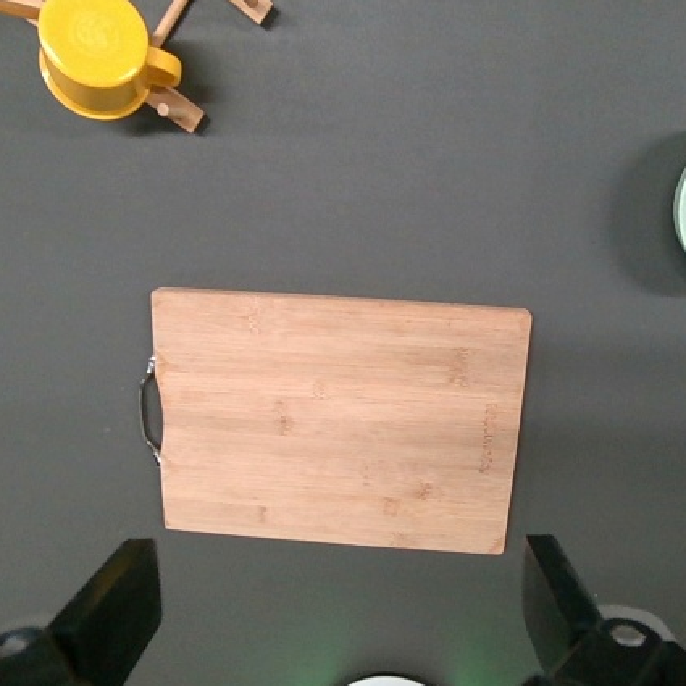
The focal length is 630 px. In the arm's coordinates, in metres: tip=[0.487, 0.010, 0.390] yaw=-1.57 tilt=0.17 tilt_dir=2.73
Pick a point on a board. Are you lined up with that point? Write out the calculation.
Board: pixel (330, 418)
Going straight down, the gripper lands at: (400, 304)
Offset right in the picture ≈ -0.065 m
Offset up in the picture ≈ -0.104 m
Picture right, in the arm's axes = (cos(yaw), sin(yaw)) = (cos(-1.57), sin(-1.57)) = (0.001, -1.000)
Picture up, in the arm's axes = (-sin(yaw), cos(yaw)) = (1.000, 0.001)
Move = offset right * picture right + offset up * picture up = -0.065 * (0.001, -1.000) + (-0.104) * (1.000, 0.001) = (-0.104, 0.065) m
Target = tip + move = (0.487, 0.010) + (-0.104, 0.065) = (0.383, 0.075) m
Length of the move = sqrt((-0.104)^2 + 0.065^2) = 0.123 m
Lined up (within 0.02 m)? 0.123 >= 0.02, so no
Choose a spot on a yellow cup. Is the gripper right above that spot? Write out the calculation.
Yellow cup: pixel (99, 60)
Going straight down, the gripper lands at: (400, 304)
Offset right in the picture ≈ -0.192 m
Offset up in the picture ≈ 0.186 m
Picture right, in the arm's axes = (cos(yaw), sin(yaw)) = (cos(-1.57), sin(-1.57)) = (0.001, -1.000)
Picture up, in the arm's axes = (-sin(yaw), cos(yaw)) = (1.000, 0.001)
Move = offset right * picture right + offset up * picture up = -0.192 * (0.001, -1.000) + 0.186 * (1.000, 0.001) = (0.186, 0.192) m
Target = tip + move = (0.487, 0.010) + (0.186, 0.192) = (0.673, 0.202) m
Length of the move = sqrt(0.186^2 + 0.192^2) = 0.267 m
Lined up (within 0.02 m)? 0.267 >= 0.02, so no
